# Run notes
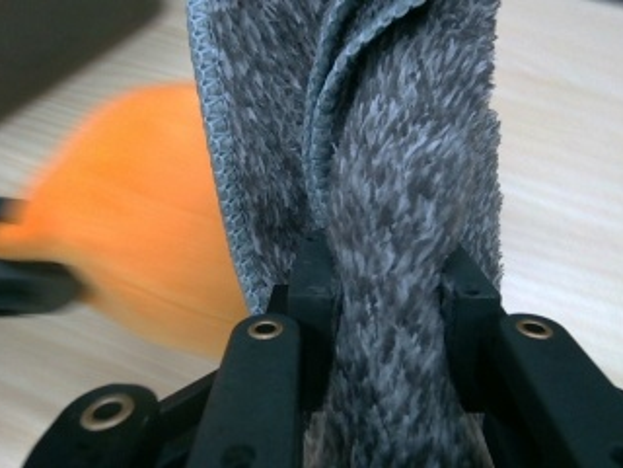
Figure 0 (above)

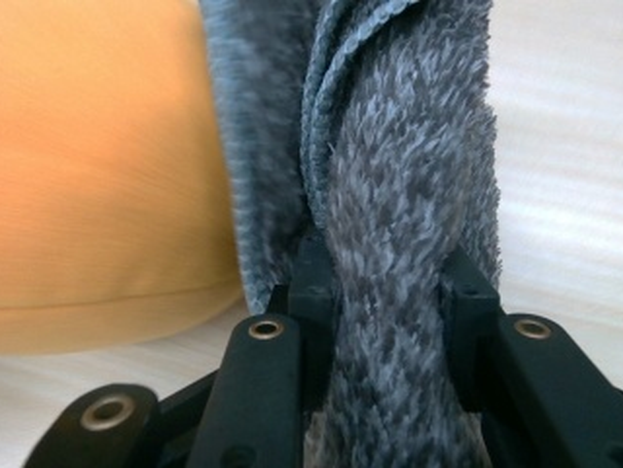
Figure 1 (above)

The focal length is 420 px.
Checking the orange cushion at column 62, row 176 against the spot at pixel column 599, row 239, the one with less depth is the orange cushion at column 62, row 176.
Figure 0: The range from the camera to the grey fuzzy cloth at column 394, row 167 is 0.077 metres.
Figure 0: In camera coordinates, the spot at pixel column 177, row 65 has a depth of 0.316 metres.
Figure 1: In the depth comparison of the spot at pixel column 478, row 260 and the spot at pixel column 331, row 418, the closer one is the spot at pixel column 331, row 418.
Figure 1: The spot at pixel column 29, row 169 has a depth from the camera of 0.098 metres.
